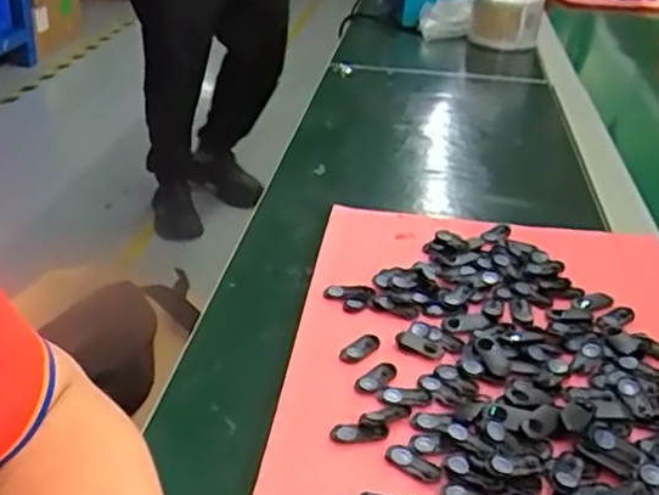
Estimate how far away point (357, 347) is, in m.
0.466
